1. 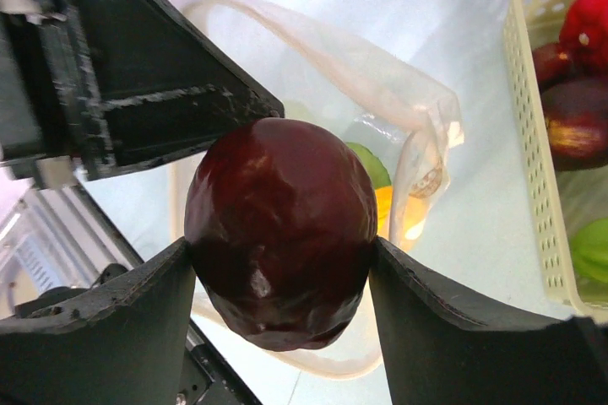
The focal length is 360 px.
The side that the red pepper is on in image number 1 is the right.
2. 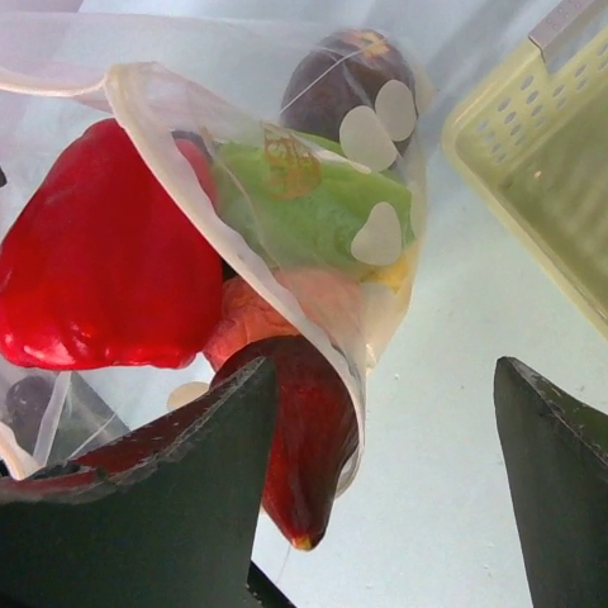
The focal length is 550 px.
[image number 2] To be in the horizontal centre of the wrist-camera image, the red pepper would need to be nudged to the right.
